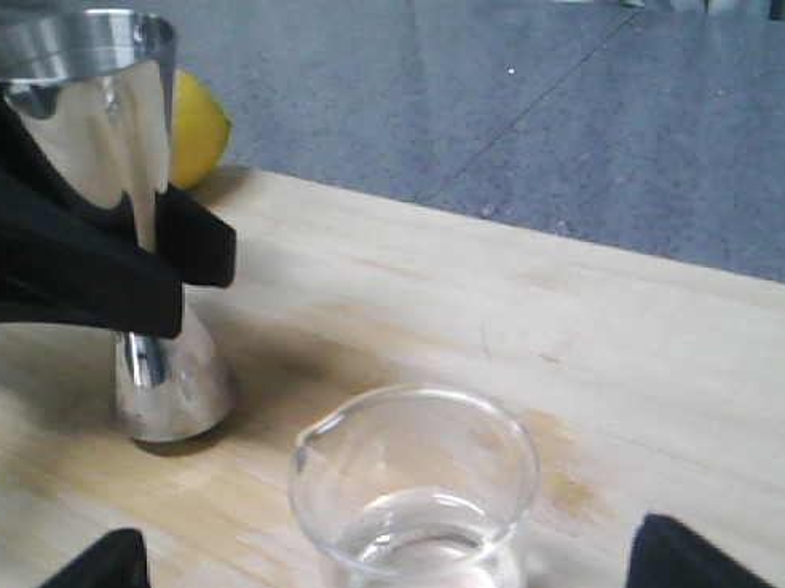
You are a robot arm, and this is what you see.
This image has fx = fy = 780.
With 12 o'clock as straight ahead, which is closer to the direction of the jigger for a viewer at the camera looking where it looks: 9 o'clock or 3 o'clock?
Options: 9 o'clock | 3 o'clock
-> 9 o'clock
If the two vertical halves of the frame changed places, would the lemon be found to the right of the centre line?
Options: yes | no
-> yes
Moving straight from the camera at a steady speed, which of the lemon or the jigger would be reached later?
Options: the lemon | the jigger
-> the lemon
